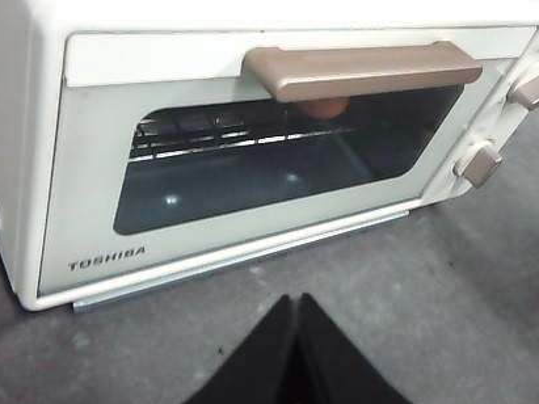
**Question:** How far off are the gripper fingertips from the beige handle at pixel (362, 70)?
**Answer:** 167 mm

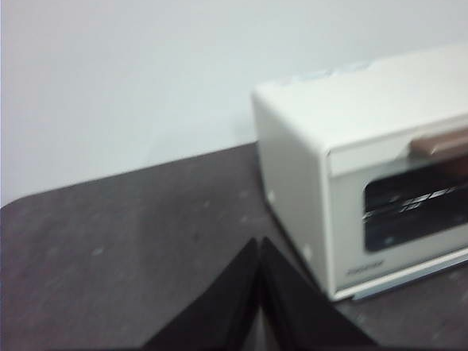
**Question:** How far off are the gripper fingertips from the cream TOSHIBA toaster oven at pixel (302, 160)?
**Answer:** 205 mm

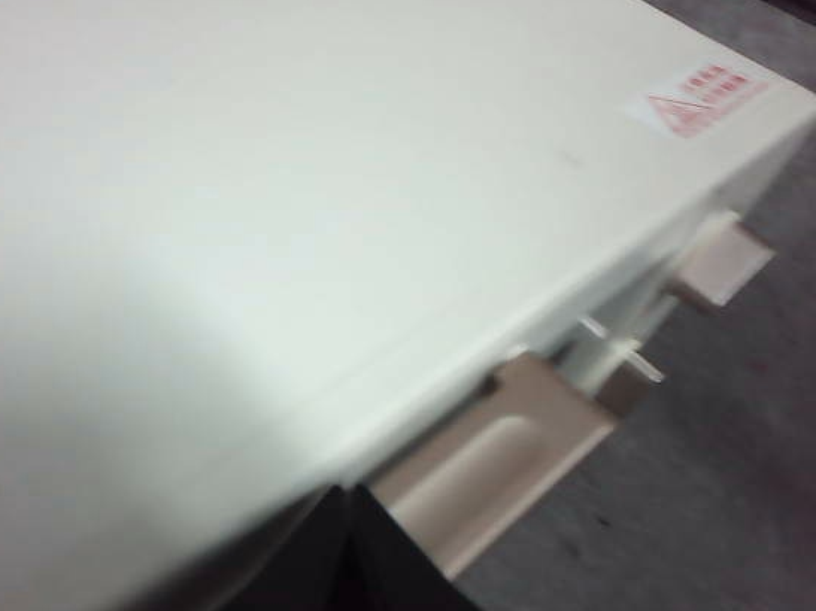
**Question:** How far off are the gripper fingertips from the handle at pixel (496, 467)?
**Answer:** 32 mm

